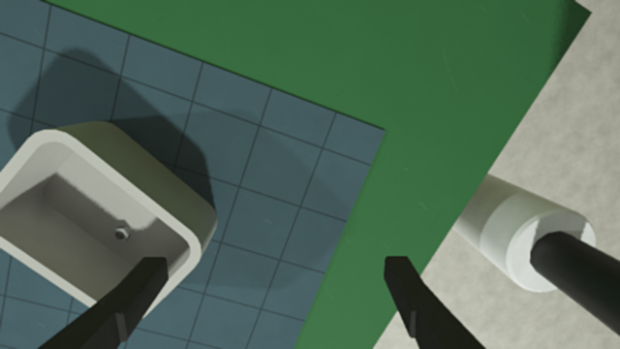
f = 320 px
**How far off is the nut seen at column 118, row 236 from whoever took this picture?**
11.5 in.

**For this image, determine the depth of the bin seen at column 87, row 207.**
11.3 in.

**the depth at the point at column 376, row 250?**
12.7 in.

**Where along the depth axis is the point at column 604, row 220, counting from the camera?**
50.5 in.

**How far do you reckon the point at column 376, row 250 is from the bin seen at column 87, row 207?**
10.8 in.

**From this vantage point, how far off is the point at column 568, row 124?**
46.0 in.

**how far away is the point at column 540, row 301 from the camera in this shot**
53.8 in.

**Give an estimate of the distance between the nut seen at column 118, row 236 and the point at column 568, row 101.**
56.2 in.

